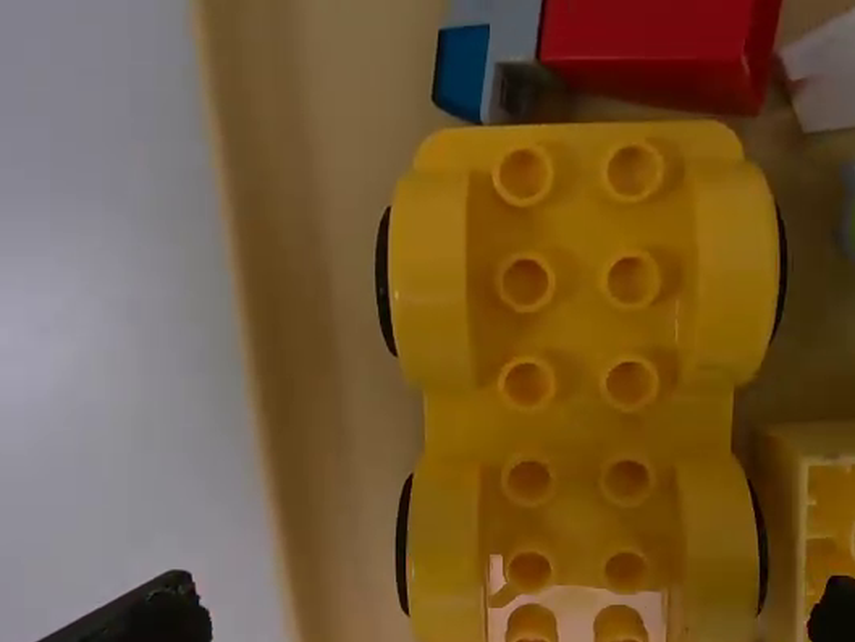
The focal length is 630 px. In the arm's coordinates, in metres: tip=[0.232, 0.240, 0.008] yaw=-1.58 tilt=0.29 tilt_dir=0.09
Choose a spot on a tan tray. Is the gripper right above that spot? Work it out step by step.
Tan tray: at (319, 71)
Where the gripper would land: (506, 609)
Error right in the image: about -0.035 m
Error up in the image: about 0.088 m
Image right, in the arm's axes = (cos(yaw), sin(yaw)) = (cos(-1.58), sin(-1.58)) = (-0.009, -1.000)
Image up, in the arm's axes = (-sin(yaw), cos(yaw)) = (1.000, -0.009)
Move = error right * image right + error up * image up = -0.035 * (-0.009, -1.000) + 0.088 * (1.000, -0.009) = (0.088, 0.034) m
Target = tip + move = (0.232, 0.240) + (0.088, 0.034) = (0.320, 0.274) m
Length of the move = sqrt(0.088^2 + 0.034^2) = 0.094 m
Lined up (within 0.02 m)? 0.094 >= 0.02, so no
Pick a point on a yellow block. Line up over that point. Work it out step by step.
Yellow block: at (584, 270)
Where the gripper would land: (506, 609)
Error right in the image: about 0.012 m
Error up in the image: about 0.050 m
Image right, in the arm's axes = (cos(yaw), sin(yaw)) = (cos(-1.58), sin(-1.58)) = (-0.009, -1.000)
Image up, in the arm's axes = (-sin(yaw), cos(yaw)) = (1.000, -0.009)
Move = error right * image right + error up * image up = 0.012 * (-0.009, -1.000) + 0.050 * (1.000, -0.009) = (0.050, -0.012) m
Target = tip + move = (0.232, 0.240) + (0.050, -0.012) = (0.282, 0.228) m
Length of the move = sqrt(0.050^2 + (-0.012)^2) = 0.051 m
Lined up before moving (within 0.02 m)? 0.051 >= 0.02, so no
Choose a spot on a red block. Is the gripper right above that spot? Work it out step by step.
Red block: at (678, 47)
Where the gripper would land: (506, 609)
Error right in the image: about 0.024 m
Error up in the image: about 0.080 m
Image right, in the arm's axes = (cos(yaw), sin(yaw)) = (cos(-1.58), sin(-1.58)) = (-0.009, -1.000)
Image up, in the arm's axes = (-sin(yaw), cos(yaw)) = (1.000, -0.009)
Move = error right * image right + error up * image up = 0.024 * (-0.009, -1.000) + 0.080 * (1.000, -0.009) = (0.080, -0.025) m
Target = tip + move = (0.232, 0.240) + (0.080, -0.025) = (0.312, 0.215) m
Length of the move = sqrt(0.080^2 + (-0.025)^2) = 0.084 m
Lined up (within 0.02 m)? 0.084 >= 0.02, so no
